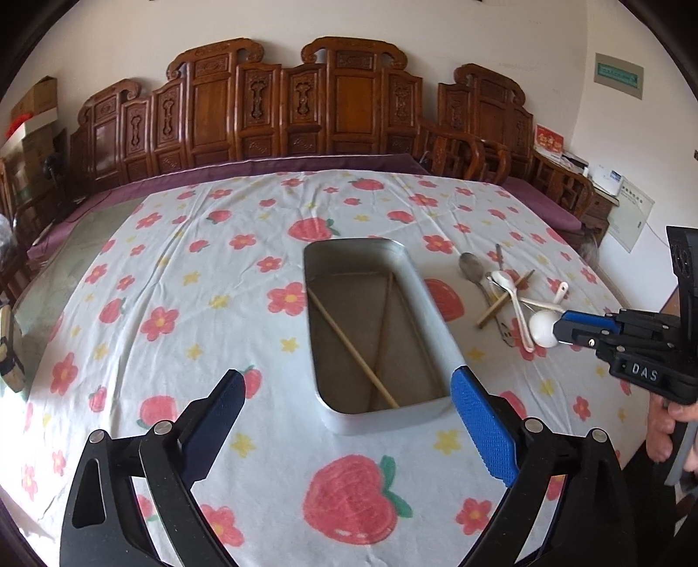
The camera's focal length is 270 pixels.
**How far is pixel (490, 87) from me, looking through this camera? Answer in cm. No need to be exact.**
101cm

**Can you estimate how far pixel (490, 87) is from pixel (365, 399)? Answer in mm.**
1691mm

